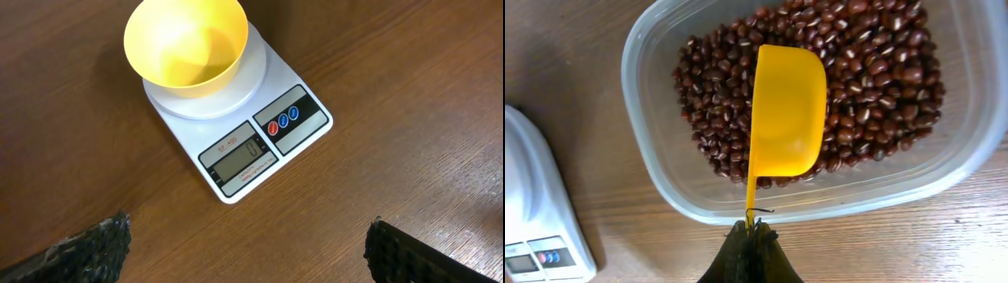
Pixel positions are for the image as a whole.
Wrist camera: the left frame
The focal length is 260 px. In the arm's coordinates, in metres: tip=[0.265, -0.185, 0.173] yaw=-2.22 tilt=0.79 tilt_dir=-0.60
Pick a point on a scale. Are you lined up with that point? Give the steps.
Scale: pixel (245, 149)
Going straight down, the gripper lands at: (259, 230)
Offset right in the picture: about -0.015 m
Offset up in the picture: about 0.081 m
Picture right, in the arm's axes = (cos(yaw), sin(yaw)) = (cos(-2.22), sin(-2.22)) = (-0.605, -0.797)
Picture up, in the arm's axes = (-sin(yaw), cos(yaw)) = (0.797, -0.605)
Move = offset right * picture right + offset up * picture up = -0.015 * (-0.605, -0.797) + 0.081 * (0.797, -0.605) = (0.074, -0.037) m
New position = tip + move = (0.265, -0.185) + (0.074, -0.037) = (0.339, -0.222) m
Length of the move = sqrt(0.074^2 + (-0.037)^2) = 0.083 m
Lined up (within 0.02 m)? 0.083 >= 0.02, so no
